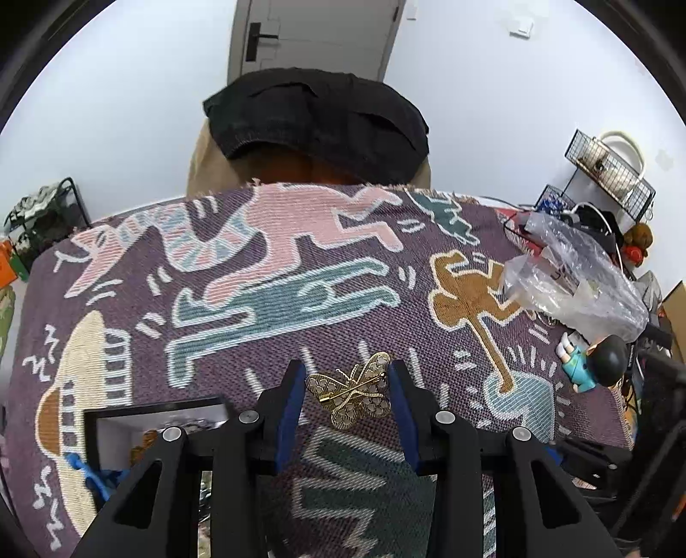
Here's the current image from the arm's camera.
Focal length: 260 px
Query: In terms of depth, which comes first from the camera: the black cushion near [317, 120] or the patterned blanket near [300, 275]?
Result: the patterned blanket
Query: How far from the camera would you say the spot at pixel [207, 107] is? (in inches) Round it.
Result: approximately 14 inches
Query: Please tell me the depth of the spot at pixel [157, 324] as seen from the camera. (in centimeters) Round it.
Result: approximately 19 centimeters
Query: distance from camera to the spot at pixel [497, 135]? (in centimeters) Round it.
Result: approximately 71 centimeters
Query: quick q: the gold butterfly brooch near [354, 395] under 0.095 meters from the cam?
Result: no
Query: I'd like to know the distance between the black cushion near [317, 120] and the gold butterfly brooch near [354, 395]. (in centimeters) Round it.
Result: approximately 48 centimeters
